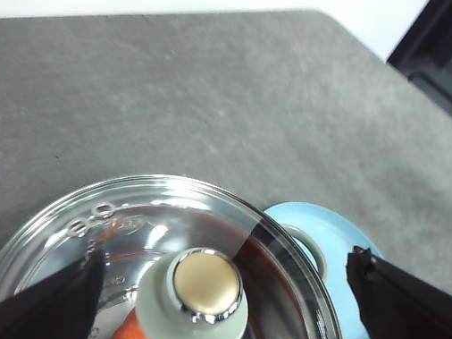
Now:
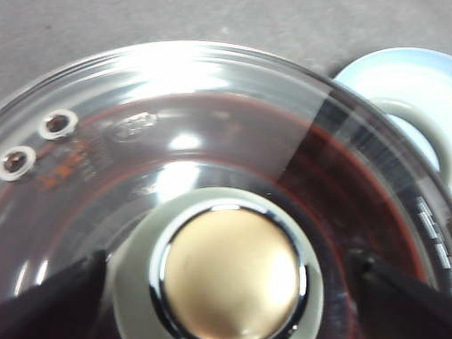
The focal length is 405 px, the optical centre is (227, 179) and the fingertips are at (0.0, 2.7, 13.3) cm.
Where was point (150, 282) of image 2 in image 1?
[166, 280]
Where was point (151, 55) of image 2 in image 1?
[157, 181]
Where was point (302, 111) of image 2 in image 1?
[243, 228]
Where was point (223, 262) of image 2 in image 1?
[204, 274]
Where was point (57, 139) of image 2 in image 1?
[103, 217]
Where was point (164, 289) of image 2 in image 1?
[174, 282]
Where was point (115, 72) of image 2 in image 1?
[136, 187]
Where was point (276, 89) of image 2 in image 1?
[229, 213]
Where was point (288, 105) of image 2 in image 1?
[235, 223]
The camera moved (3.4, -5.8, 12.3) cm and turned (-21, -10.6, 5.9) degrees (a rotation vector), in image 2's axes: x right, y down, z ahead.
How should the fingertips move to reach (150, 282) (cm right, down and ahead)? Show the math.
Same point in image 1: (166, 280)
Lens distortion: small
Without the rotation = (166, 280) rotated by (21, 10.6, -5.9) degrees = (245, 131)
Disparity in y = 131 - 282 = -151 px
Pixels from centre = 131 - 179 = -48 px
Depth = (focal length * move down - pixels from centre * move ahead) / disparity = (405 * (-5.8) - (-48) * 12.3) / (-151) = (-2349 - (-590.4)) / (-151) = -1758.6 / (-151) = 11.6 cm
Right of the camera = (x - centre x) * depth / focal length = (150 - 227) * 11.6 / 405 = -2.2 cm
Down from the camera = (y - centre y) * depth / focal length = (282 - 179) * 11.6 / 405 = 3.0 cm
From the fingertips = (right, down, depth) - fingertips = (-2.2, 3.0, 11.6) - (0.0, 2.7, 13.3) = (-2.2, 0.3, -1.7) cm
Is that point where the fingertips would close? maybe
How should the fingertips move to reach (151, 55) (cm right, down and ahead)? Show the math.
Same point in image 1: (157, 181)
Lens distortion: small
Without the rotation = (157, 181) rotated by (21, 10.6, -5.9) degrees = (224, 31)
Disparity in x = 224 - 151 = 73 px
Pixels from centre = 224 - 227 = -3 px
Depth = (focal length * move right - pixels from centre * move ahead) / disparity = (405 * 3.4 - (-3) * 12.3) / 73 = (1377 - (-36.9)) / 73 = 1413.9 / 73 = 19.4 cm
Right of the camera = (x - centre x) * depth / focal length = (151 - 227) * 19.4 / 405 = -3.6 cm
Down from the camera = (y - centre y) * depth / focal length = (55 - 179) * 19.4 / 405 = -5.9 cm
From the fingertips = (right, down, depth) - fingertips = (-3.6, -5.9, 19.4) - (0.0, 2.7, 13.3) = (-3.6, -8.6, 6.1) cm
Is that point where the fingertips would close? no
